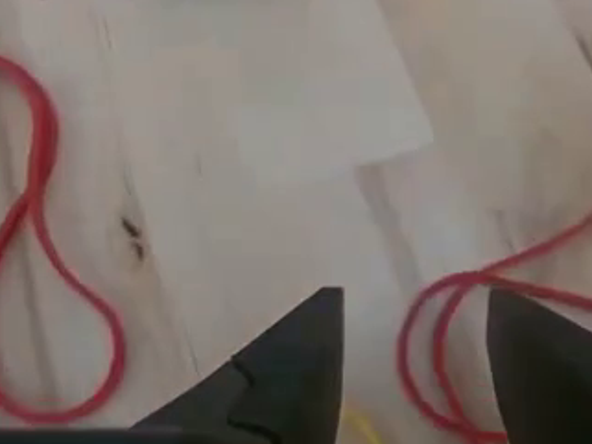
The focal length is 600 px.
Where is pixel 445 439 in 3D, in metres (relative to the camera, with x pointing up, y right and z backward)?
(-0.046, 0.032, -0.125)

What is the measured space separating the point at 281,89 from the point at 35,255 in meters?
0.069

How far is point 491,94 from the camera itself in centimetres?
14.5

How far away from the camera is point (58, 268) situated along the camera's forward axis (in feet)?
0.469

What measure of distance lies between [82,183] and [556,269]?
0.113 meters

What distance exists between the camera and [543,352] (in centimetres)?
7.9

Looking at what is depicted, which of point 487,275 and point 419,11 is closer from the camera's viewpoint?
point 487,275

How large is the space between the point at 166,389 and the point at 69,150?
6.2cm

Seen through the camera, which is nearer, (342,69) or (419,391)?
(419,391)

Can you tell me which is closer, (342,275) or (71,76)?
(342,275)

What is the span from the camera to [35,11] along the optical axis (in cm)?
16.3

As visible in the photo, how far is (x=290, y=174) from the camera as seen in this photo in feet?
0.474

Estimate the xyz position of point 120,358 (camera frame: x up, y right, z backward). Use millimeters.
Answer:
(-29, -37, -136)

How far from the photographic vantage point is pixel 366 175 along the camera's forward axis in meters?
0.143

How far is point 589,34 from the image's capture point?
0.482ft

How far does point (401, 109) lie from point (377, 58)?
0.051 feet

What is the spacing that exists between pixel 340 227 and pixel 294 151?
22mm

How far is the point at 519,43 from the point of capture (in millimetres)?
148

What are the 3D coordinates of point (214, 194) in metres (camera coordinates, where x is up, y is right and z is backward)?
(0.007, -0.019, -0.145)

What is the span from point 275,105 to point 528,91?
0.063 metres

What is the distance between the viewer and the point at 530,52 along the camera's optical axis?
0.147m
